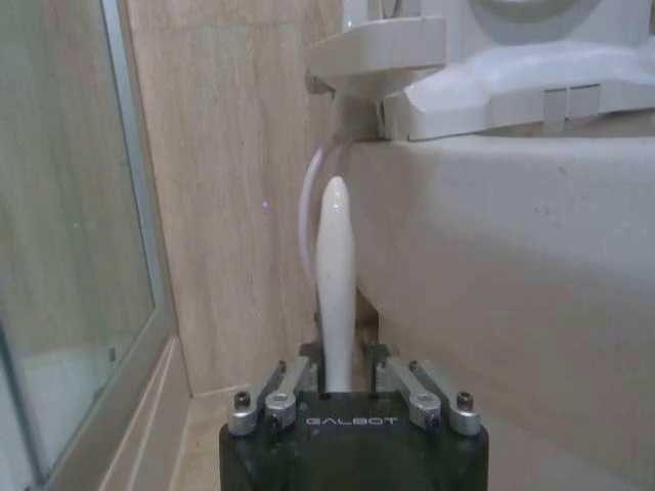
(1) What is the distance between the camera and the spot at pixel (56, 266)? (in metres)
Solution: 0.427 m.
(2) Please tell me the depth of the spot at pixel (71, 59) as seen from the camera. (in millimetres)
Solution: 465 mm.
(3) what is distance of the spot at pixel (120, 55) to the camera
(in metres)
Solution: 0.525 m.
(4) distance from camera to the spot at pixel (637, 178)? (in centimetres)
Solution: 17.6 cm.
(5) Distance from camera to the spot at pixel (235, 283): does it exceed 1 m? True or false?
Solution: False.
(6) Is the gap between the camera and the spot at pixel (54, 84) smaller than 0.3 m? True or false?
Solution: False.
